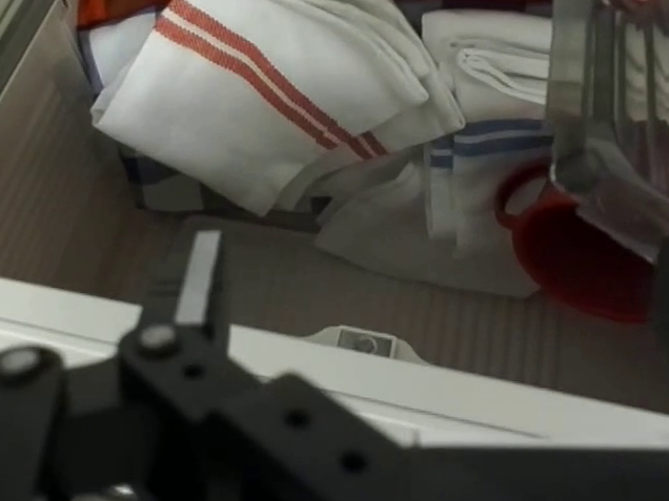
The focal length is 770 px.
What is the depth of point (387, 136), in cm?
46.8
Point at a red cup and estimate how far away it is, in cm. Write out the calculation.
Pixel: (575, 262)
Edge pixels: (503, 184), (641, 322)
Apparent size = √((641 − 503)² + (322 − 184)²) = 195 px
Real size ≈ 10.4 cm
Distance = focal length × real size ÷ apparent size = 770 × 10.4 ÷ 195 = 41.1 cm
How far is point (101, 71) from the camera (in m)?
0.47
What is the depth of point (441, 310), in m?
0.57
